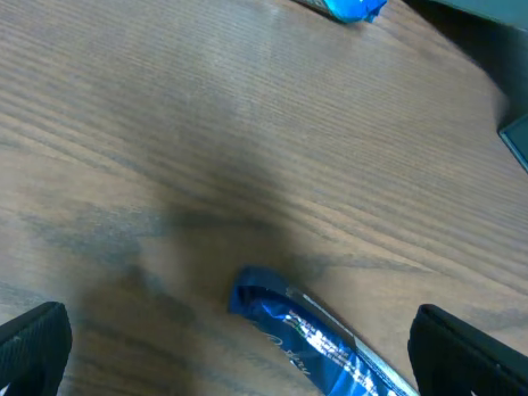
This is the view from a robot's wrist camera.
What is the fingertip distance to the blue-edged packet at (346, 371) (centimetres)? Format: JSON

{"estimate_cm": 11.4}

